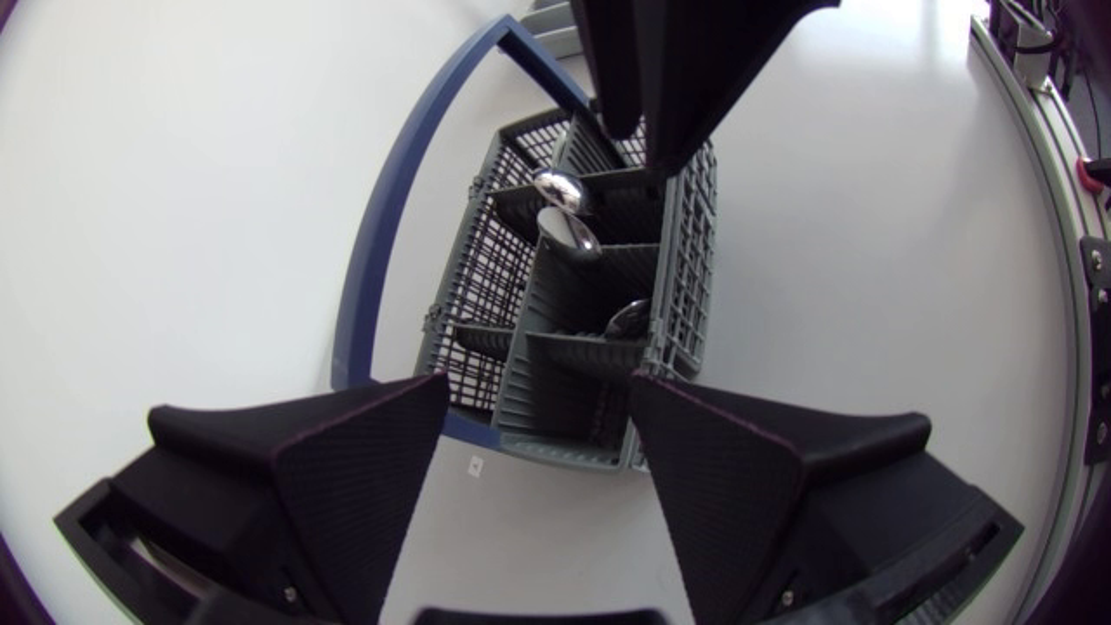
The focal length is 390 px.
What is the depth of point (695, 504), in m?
0.064
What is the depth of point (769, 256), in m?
0.252
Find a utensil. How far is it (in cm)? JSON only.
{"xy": [573, 242], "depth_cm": 21.2}
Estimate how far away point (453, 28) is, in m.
0.736
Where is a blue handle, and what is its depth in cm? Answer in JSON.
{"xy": [504, 33], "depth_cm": 16.9}
